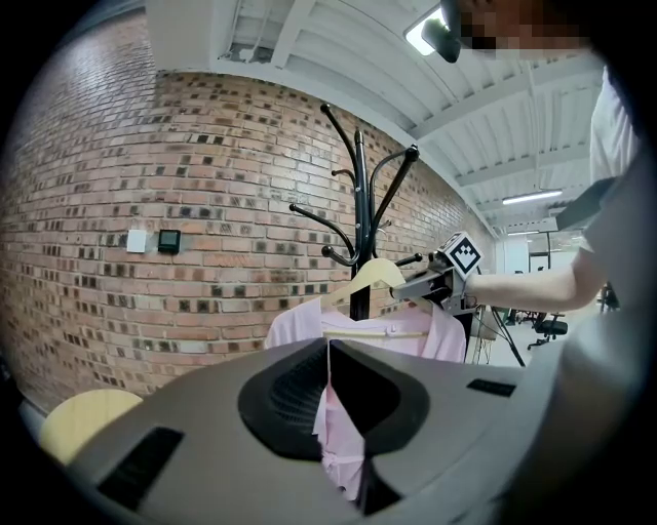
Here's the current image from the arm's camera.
The camera sees the spot at pixel (238, 263) at a depth of sixty-one centimetres.
As the crow flies, the spot at pixel (264, 264) to the spot at pixel (431, 162) is two hundred twenty-two centimetres.
Ranking the spot at pixel (431, 162) and the spot at pixel (414, 176) by depth, the farther comes out as the spot at pixel (431, 162).
Measured point to point, the spot at pixel (449, 356) and the spot at pixel (420, 206) are one hundred forty-one centimetres apart.
The vector from the spot at pixel (238, 263) to the spot at pixel (414, 176) has a length of one hundred sixty-two centimetres.
